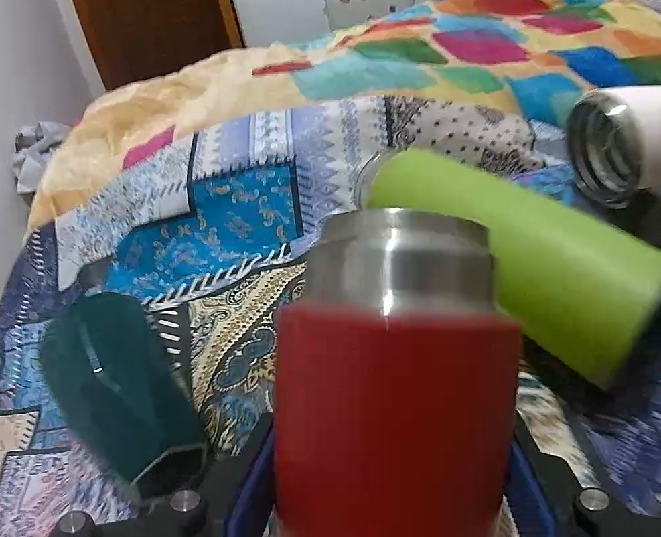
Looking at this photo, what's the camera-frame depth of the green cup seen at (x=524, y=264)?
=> 15 cm.
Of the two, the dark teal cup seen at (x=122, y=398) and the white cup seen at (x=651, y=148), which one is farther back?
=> The white cup.
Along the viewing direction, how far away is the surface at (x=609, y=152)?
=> 21 cm.
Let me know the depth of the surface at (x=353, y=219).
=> 10 cm.
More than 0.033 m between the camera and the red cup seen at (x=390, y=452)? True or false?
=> True.
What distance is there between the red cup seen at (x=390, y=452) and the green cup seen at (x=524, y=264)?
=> 11 cm.
